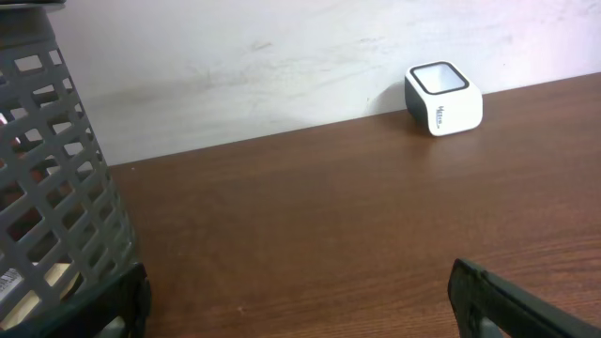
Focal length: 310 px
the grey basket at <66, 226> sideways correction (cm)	left: 22.0
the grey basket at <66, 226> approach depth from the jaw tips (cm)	15.9
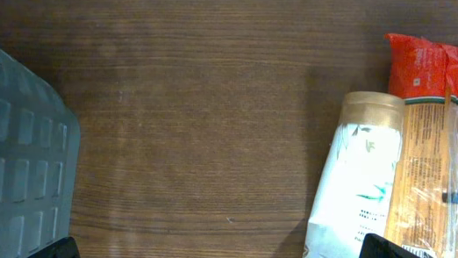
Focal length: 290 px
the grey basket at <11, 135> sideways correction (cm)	left: 12.7
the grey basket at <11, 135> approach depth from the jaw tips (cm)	8.6
